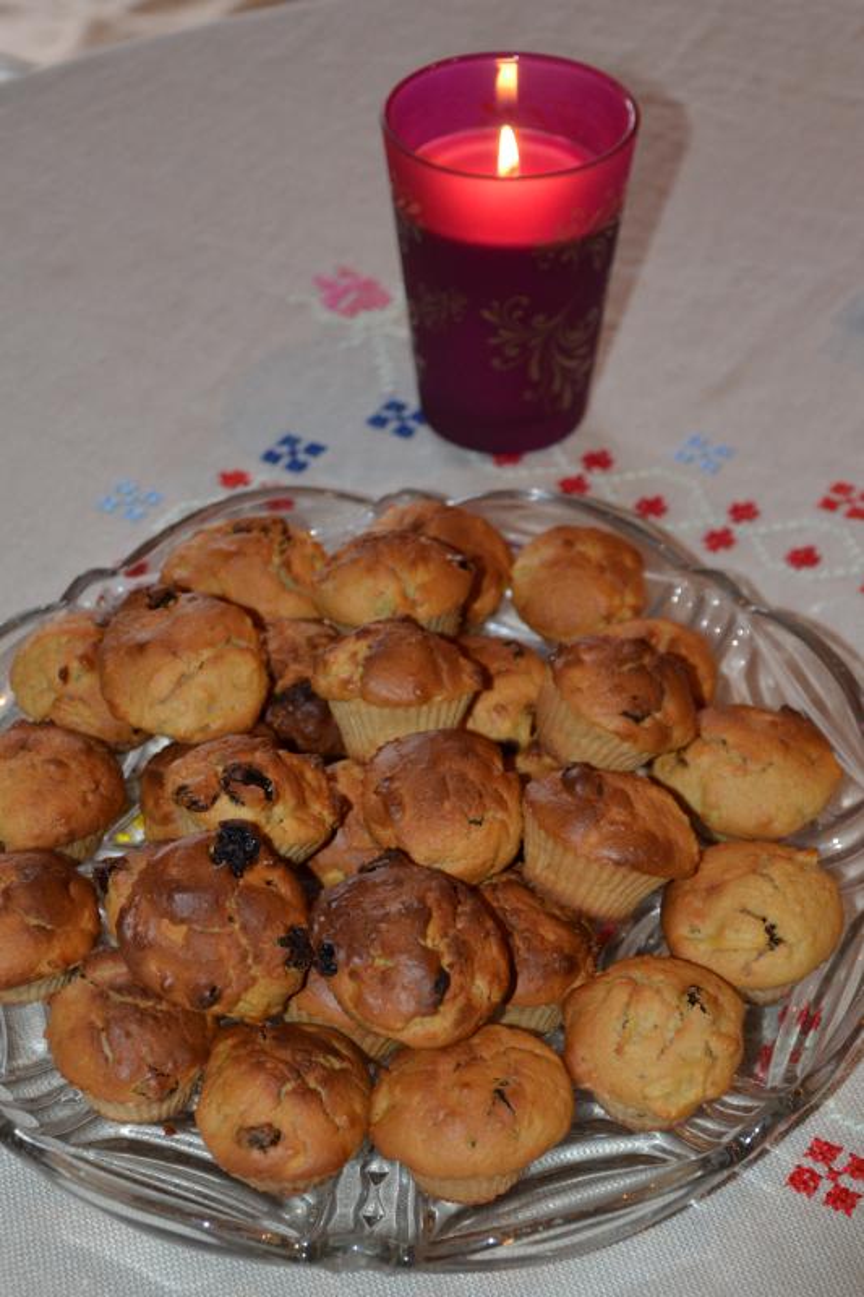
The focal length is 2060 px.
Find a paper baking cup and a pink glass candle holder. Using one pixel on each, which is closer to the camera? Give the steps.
Paper baking cup: pixel (582, 877), depth: about 48.9 cm
Pink glass candle holder: pixel (506, 235), depth: about 57.8 cm
Compare the depths: 48.9 < 57.8
Answer: paper baking cup
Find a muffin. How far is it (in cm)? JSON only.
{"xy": [472, 1112], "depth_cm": 45.2}
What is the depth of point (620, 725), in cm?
50.0
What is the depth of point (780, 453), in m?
0.655
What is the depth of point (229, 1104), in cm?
45.2
